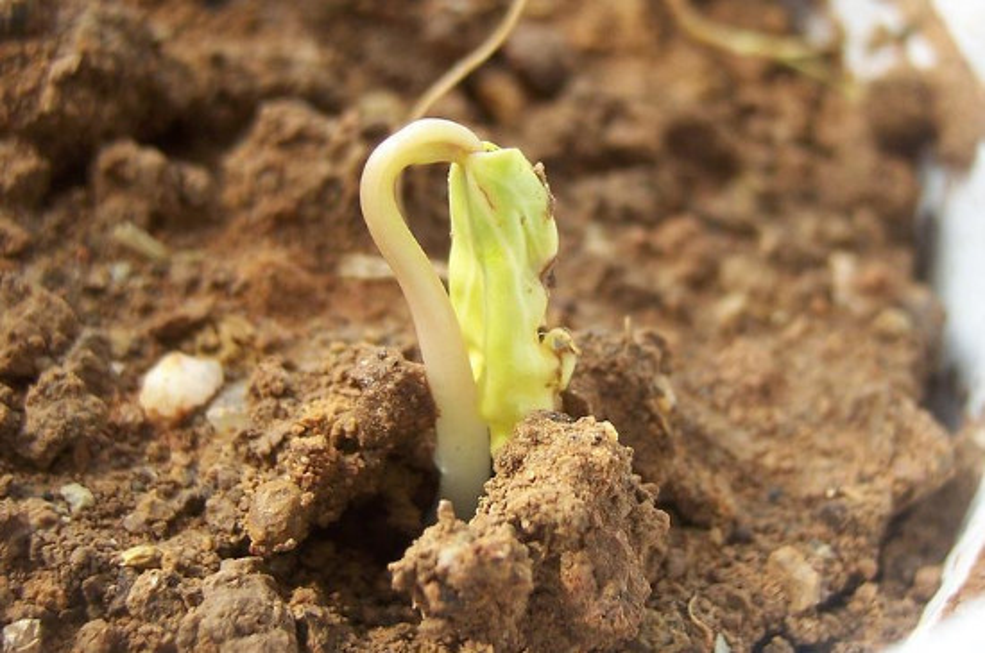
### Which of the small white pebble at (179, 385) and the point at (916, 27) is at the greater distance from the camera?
point at (916, 27)

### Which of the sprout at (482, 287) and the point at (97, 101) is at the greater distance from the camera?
point at (97, 101)

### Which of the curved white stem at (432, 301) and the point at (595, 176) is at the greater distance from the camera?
point at (595, 176)

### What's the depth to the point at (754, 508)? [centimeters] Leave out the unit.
15

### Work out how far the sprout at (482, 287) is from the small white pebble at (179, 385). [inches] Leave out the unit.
1

